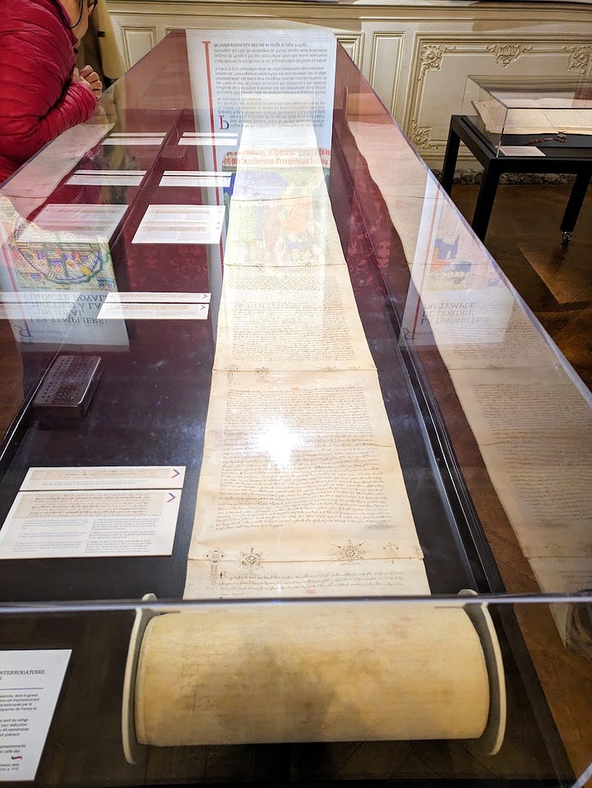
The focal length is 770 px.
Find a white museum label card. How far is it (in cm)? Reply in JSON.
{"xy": [104, 476], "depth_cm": 158.3}
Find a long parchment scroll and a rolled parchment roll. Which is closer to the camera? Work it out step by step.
Long parchment scroll: at (302, 510), depth: about 150.2 cm
Rolled parchment roll: at (310, 675), depth: about 116.2 cm
Depths: 116.2 < 150.2
Answer: rolled parchment roll
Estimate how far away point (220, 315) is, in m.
2.076
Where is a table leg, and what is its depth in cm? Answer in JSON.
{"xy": [485, 201], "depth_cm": 374.6}
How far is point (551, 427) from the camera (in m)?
1.480
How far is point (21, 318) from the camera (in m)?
2.041
